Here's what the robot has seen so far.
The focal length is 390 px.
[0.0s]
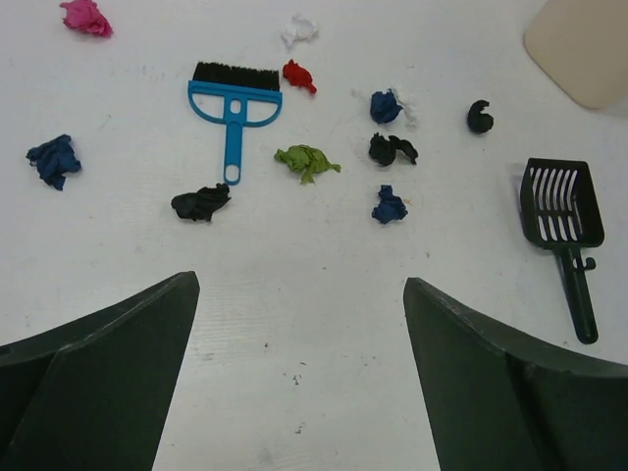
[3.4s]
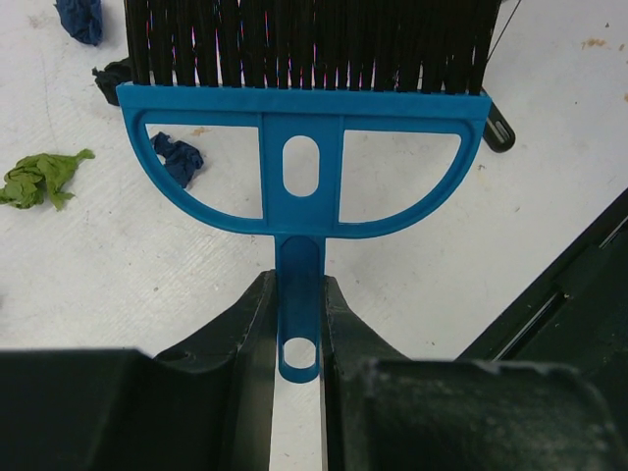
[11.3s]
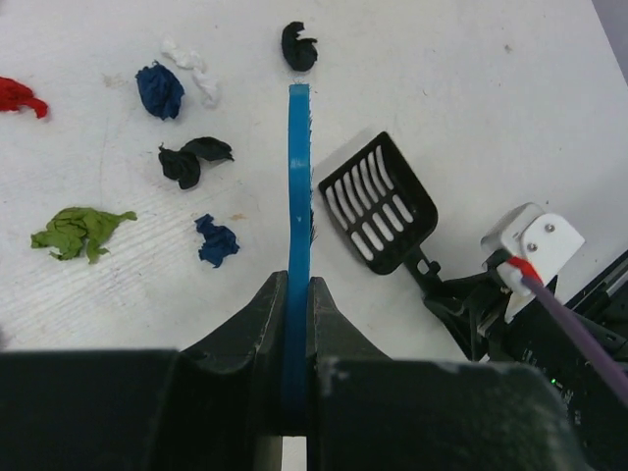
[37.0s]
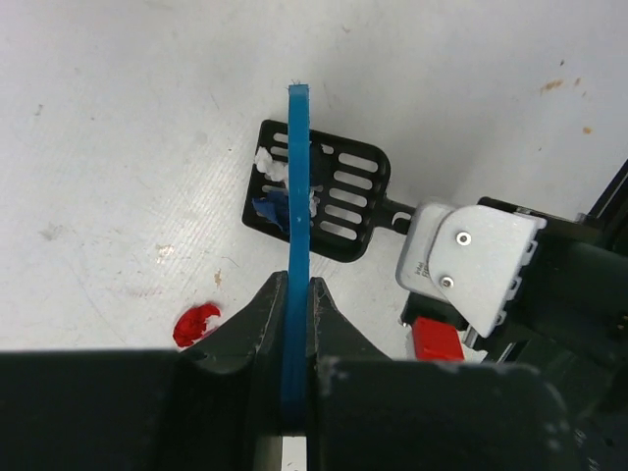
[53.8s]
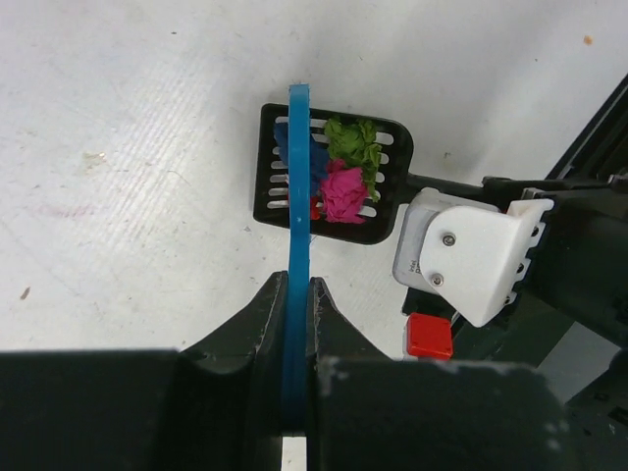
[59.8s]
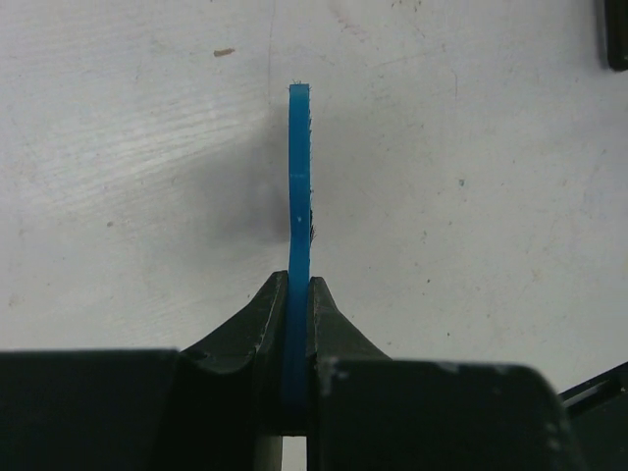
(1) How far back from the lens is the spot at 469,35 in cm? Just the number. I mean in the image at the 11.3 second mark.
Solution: 45.7
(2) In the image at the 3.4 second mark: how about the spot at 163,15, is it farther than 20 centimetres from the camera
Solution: No
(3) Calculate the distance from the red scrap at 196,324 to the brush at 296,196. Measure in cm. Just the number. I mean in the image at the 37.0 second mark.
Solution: 26.5
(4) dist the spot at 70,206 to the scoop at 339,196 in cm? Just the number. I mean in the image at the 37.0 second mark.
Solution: 23.8
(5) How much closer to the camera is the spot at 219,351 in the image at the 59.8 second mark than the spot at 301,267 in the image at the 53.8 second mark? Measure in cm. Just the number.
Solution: 6.4
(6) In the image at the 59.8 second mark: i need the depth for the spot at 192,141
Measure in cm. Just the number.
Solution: 23.4
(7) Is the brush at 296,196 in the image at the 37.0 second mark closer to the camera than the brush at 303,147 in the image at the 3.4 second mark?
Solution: Yes
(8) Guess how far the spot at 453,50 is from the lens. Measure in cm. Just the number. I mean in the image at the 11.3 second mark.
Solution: 44.7
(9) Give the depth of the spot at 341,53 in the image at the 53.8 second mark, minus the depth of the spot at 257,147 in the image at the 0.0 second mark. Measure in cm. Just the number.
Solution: -13.3
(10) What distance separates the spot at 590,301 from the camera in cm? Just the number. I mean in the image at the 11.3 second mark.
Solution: 49.0
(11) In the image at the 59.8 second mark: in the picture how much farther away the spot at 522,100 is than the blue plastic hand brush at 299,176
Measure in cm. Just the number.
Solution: 14.3
